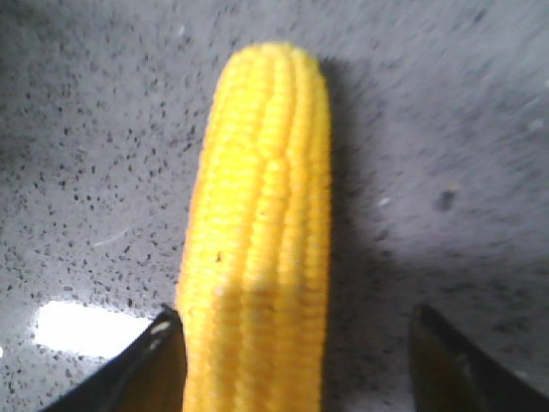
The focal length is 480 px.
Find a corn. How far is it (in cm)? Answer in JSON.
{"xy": [252, 290], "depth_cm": 13.9}
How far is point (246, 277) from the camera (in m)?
0.139
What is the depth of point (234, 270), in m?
0.140
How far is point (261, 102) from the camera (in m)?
0.151
